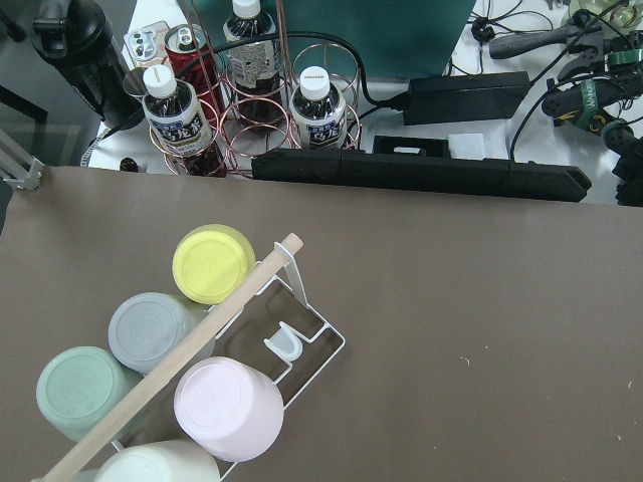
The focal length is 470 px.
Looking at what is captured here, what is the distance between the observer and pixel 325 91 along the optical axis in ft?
1.586

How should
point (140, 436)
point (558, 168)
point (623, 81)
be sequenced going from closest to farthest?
point (140, 436) → point (558, 168) → point (623, 81)

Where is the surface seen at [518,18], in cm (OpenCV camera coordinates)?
(32.9, -37.6, 77.8)

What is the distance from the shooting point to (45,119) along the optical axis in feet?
5.228

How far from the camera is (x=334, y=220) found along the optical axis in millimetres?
545

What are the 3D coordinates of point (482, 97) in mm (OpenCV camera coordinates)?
(229, -208, 666)

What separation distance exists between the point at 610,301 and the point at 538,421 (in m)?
0.156

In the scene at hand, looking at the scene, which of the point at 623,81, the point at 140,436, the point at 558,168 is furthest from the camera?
the point at 623,81

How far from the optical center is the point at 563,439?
0.457 metres

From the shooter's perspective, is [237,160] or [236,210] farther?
[237,160]

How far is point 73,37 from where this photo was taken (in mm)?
548

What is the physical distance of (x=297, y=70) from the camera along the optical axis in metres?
0.667

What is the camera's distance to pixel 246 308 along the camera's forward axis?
0.511 metres

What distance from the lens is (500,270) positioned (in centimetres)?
52.0

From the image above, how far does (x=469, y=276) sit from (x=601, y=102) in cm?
32.1

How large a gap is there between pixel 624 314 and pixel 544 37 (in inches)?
17.01

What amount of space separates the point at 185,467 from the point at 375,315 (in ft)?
0.805

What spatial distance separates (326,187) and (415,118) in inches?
8.73

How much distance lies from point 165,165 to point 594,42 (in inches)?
24.69

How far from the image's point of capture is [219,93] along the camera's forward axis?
0.654 meters

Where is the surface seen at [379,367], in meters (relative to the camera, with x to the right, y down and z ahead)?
(0.059, 0.128, 0.484)

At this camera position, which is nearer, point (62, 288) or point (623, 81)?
point (62, 288)
